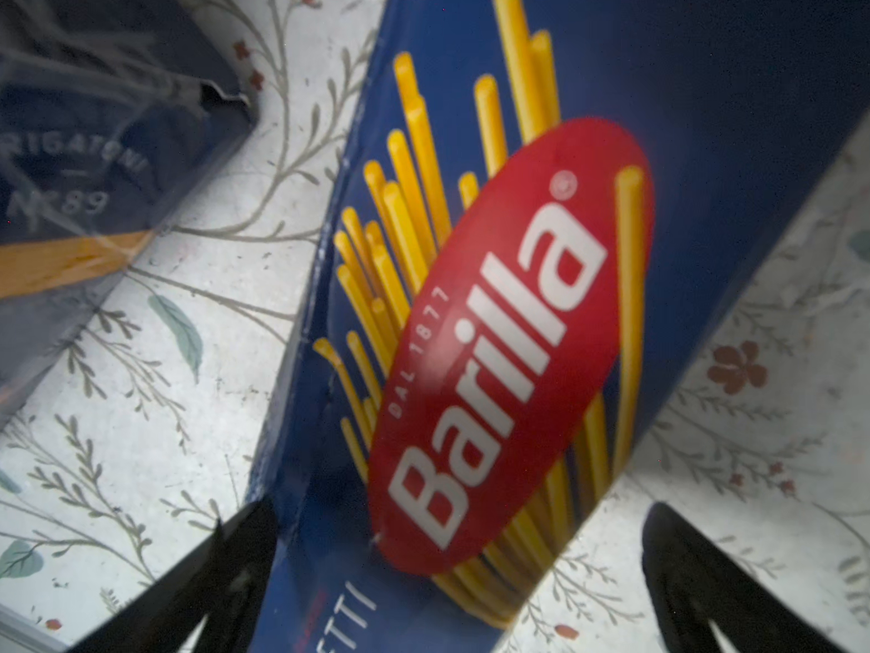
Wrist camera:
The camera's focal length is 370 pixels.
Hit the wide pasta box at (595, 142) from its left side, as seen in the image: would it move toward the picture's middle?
no
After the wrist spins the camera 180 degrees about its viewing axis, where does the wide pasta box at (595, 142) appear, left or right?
left
